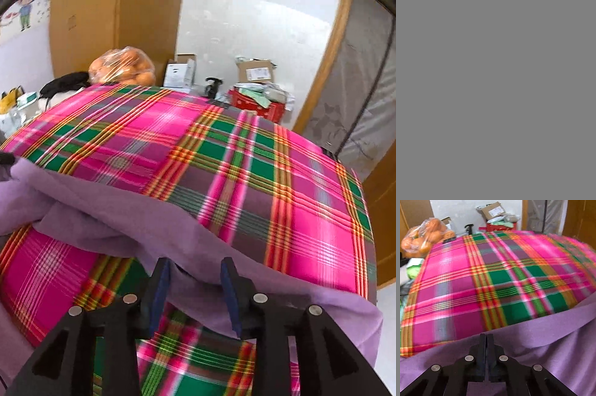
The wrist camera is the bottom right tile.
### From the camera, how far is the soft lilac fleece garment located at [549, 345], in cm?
I'd say 11.4 centimeters.

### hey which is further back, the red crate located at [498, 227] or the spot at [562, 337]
The more distant is the red crate located at [498, 227].

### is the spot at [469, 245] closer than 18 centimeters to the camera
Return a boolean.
false

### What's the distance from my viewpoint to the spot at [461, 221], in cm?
92.6 centimeters or so.

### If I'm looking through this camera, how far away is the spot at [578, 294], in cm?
It's 17.0 centimeters away.

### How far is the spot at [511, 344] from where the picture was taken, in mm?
111 millimeters.

